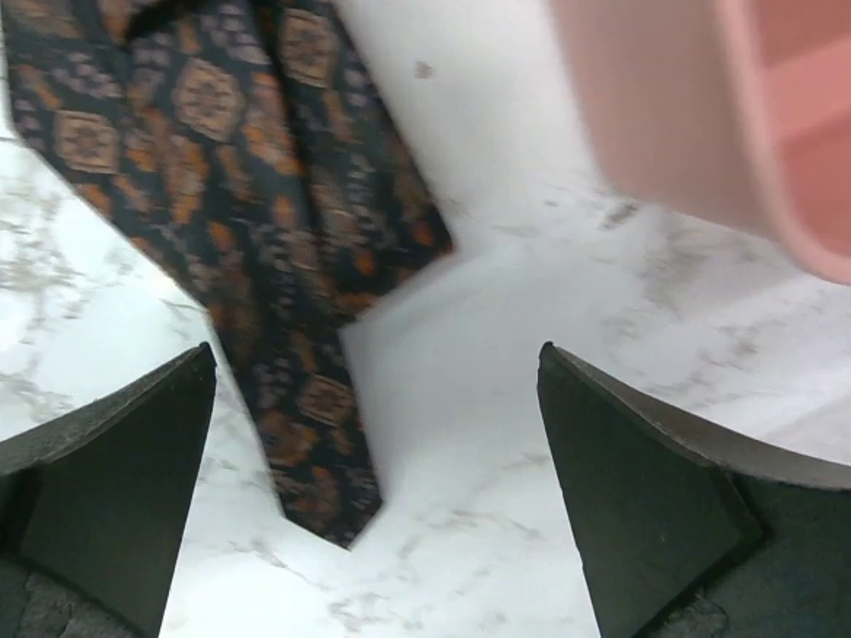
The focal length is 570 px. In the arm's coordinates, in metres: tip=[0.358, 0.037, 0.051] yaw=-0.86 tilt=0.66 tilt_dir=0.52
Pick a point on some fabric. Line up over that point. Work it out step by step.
Fabric: at (188, 77)
Going straight down, the gripper lands at: (357, 326)
Offset right in the picture ≈ -0.045 m
Offset up in the picture ≈ 0.075 m
Picture right, in the arm's axes = (cos(yaw), sin(yaw)) = (cos(-0.86), sin(-0.86)) = (0.652, -0.758)
Picture up, in the arm's axes = (-sin(yaw), cos(yaw)) = (0.758, 0.652)
Move = offset right * picture right + offset up * picture up = -0.045 * (0.652, -0.758) + 0.075 * (0.758, 0.652) = (0.028, 0.083) m
New position = tip + move = (0.358, 0.037) + (0.028, 0.083) = (0.386, 0.120) m
Distance to move = sqrt(0.028^2 + 0.083^2) = 0.088 m
Already lined up (within 0.02 m)? 0.088 >= 0.02, so no
